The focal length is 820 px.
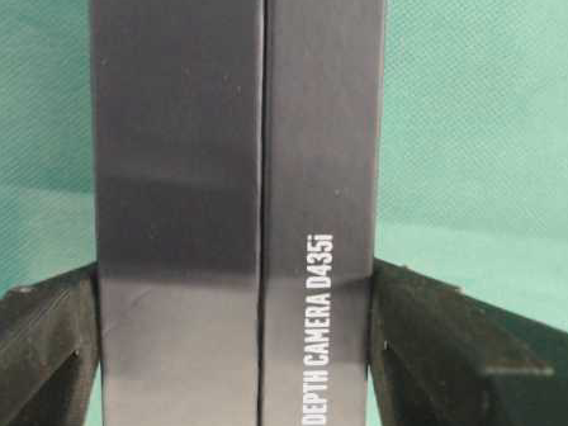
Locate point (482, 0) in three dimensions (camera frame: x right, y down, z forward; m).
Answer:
(0.055, -0.059, 0.237)

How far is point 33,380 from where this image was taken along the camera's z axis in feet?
0.363

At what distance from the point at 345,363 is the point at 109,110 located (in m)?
0.062

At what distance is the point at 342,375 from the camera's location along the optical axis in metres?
0.152

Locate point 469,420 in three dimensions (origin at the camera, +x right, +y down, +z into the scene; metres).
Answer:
(0.023, 0.025, 0.101)

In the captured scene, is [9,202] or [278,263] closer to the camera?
[278,263]

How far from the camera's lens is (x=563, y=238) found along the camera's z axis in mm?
255

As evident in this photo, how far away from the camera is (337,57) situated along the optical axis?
0.138m

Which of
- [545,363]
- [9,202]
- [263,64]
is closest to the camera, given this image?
[545,363]

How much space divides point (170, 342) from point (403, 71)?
0.125 meters

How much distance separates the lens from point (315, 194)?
144 millimetres

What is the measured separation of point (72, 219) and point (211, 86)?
11.9 cm

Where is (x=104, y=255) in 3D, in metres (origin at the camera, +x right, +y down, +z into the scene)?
(-0.032, 0.007, 0.143)

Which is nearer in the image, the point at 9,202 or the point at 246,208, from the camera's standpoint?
the point at 246,208

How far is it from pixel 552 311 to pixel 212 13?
0.171 meters

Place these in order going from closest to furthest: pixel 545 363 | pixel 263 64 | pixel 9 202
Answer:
pixel 545 363
pixel 263 64
pixel 9 202

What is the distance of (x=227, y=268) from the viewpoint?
145 millimetres

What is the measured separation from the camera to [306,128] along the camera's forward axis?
14.0 centimetres

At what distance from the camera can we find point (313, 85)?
0.139 m

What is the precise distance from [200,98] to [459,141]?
12.7 cm

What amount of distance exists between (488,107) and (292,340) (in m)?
0.123

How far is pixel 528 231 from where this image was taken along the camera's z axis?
10.01 inches

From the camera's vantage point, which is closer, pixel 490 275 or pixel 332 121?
pixel 332 121
